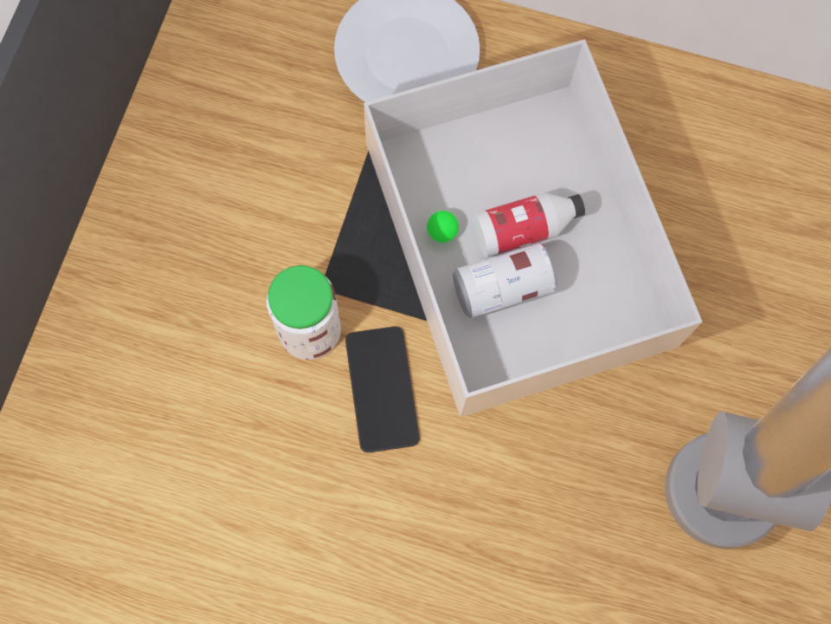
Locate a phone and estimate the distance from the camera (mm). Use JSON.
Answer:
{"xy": [382, 389], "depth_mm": 1409}

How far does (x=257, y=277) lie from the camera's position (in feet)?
4.782

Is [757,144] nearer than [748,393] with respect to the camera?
No

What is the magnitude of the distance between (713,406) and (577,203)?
12.41 inches

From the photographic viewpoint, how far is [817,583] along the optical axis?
4.452 ft

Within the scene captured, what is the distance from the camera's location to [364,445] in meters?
1.388

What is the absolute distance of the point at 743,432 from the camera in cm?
118.5

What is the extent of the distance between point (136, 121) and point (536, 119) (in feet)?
1.807

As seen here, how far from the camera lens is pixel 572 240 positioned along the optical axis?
1477 mm

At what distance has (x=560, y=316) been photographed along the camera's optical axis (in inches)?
56.93

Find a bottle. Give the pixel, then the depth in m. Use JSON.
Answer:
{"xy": [525, 222], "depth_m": 1.421}

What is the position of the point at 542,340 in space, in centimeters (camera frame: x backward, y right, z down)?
(-143.7, 16.5, 3.7)

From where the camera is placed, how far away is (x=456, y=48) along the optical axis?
1.548 meters

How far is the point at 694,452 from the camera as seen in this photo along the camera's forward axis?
4.480 feet

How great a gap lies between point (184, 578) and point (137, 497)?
118 millimetres

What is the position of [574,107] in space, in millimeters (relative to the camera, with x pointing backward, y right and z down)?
(-1532, 220, -283)

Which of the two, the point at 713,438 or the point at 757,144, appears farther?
the point at 757,144

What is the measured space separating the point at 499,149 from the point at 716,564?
0.610 metres

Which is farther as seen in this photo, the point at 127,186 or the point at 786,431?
the point at 127,186
